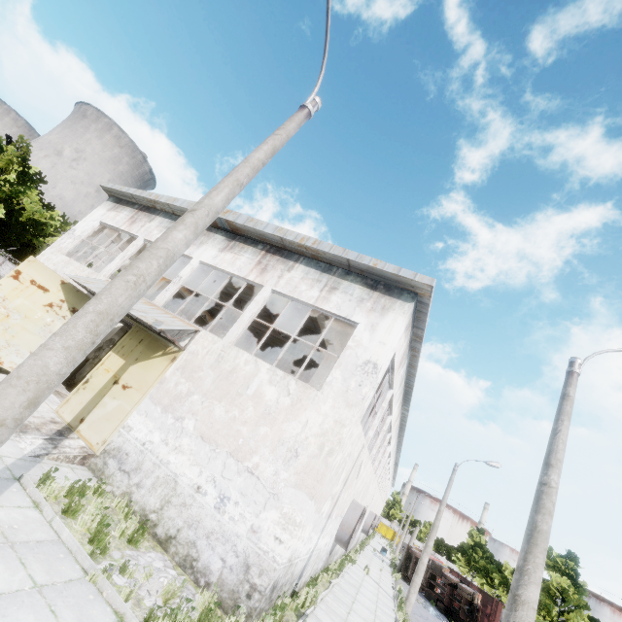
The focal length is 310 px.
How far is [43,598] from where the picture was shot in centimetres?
457

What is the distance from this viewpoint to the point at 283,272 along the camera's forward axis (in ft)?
40.4

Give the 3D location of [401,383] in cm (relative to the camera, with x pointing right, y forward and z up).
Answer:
(456, 1560, -363)

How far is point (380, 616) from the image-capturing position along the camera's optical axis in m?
14.1

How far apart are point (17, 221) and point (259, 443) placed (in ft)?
75.4

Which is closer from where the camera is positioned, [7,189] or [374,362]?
[374,362]

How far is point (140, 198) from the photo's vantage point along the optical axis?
667 inches

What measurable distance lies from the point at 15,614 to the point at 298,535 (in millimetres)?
5429

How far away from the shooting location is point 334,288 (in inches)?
448

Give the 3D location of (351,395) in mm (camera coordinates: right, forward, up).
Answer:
(1177, 9078, -2454)

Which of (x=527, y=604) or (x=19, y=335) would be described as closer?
(x=527, y=604)

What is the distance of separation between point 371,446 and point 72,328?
48.1 feet

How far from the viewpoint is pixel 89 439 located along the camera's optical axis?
32.7 ft

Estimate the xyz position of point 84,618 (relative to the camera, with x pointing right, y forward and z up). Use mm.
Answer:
(-3412, 4676, -4625)

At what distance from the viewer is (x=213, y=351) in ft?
35.8

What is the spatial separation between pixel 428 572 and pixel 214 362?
104 ft

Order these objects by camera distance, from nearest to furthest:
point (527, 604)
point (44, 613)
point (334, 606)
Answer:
point (44, 613)
point (527, 604)
point (334, 606)

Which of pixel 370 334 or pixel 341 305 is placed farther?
pixel 341 305

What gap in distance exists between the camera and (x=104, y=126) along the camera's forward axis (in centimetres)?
7569

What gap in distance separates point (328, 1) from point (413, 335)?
10.6m

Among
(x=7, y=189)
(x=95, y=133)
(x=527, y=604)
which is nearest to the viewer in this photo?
(x=527, y=604)

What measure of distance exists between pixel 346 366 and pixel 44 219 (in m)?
24.9

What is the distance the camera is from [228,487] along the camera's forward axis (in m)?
8.36
